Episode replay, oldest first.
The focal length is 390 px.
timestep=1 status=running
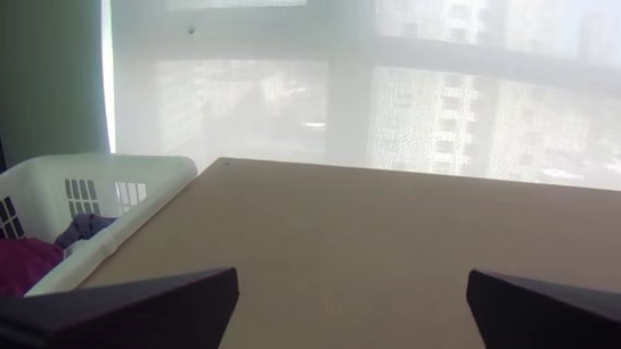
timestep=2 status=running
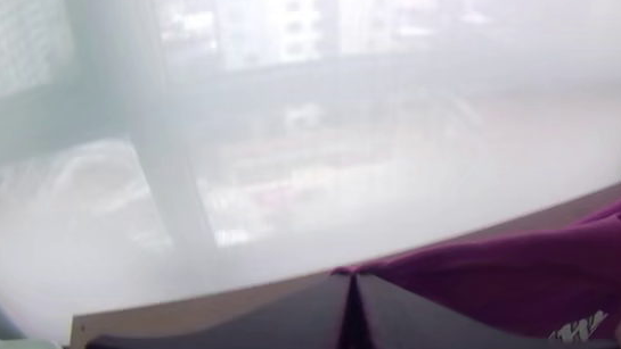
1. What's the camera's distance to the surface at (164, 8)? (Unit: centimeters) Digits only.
49.0
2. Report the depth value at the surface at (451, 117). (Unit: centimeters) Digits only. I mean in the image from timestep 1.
70.6
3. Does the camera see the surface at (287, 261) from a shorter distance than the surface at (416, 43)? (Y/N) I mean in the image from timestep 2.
N
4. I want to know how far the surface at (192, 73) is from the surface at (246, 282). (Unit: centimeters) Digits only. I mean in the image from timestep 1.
59.0
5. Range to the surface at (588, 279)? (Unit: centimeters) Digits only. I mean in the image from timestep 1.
29.4
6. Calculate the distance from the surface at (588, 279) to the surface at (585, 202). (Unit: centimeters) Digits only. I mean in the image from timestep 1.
20.8
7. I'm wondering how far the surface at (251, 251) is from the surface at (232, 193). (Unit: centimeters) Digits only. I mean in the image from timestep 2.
16.0
